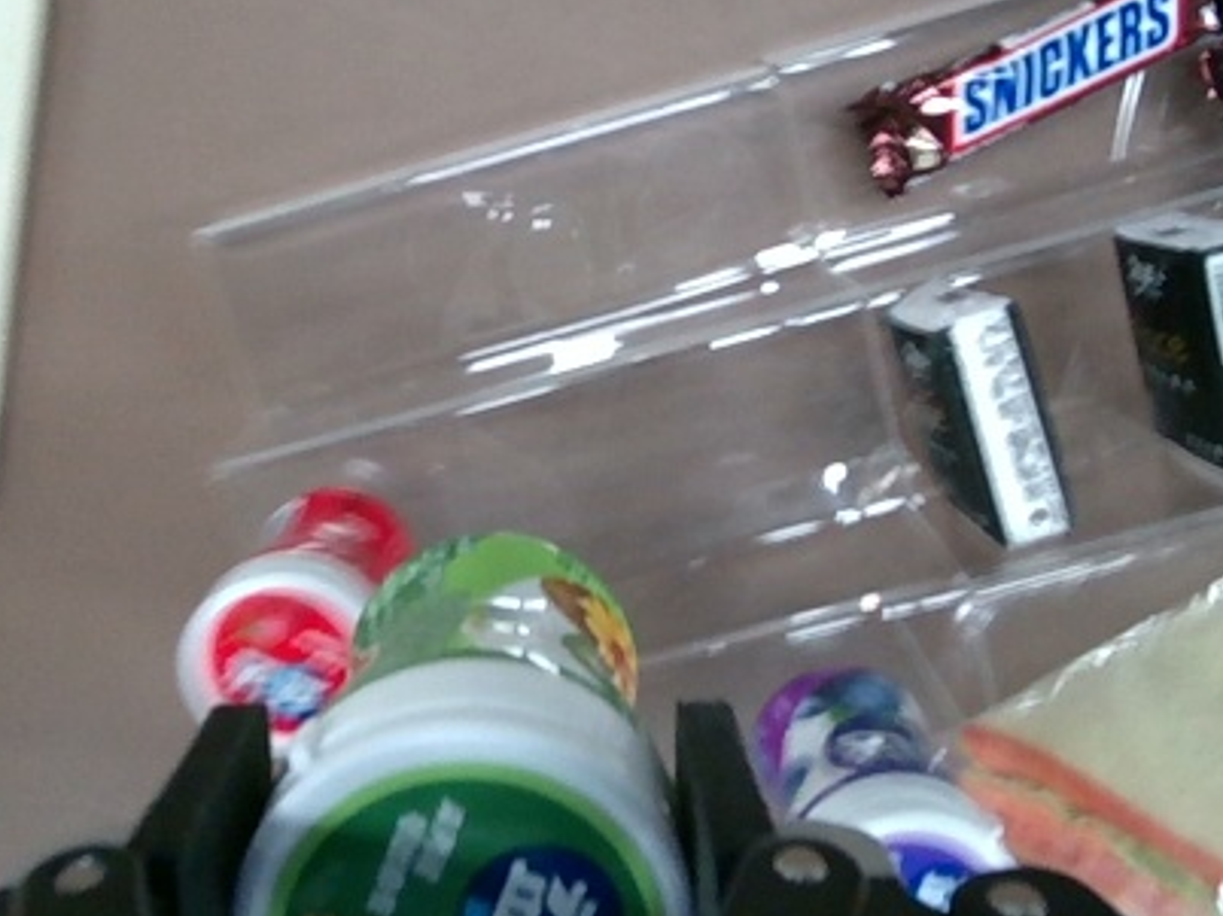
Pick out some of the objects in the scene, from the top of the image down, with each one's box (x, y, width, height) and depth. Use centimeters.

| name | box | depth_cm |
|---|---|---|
| small black box | [888, 286, 183, 259] | 33.8 |
| red and white bottle | [176, 487, 238, 265] | 32.9 |

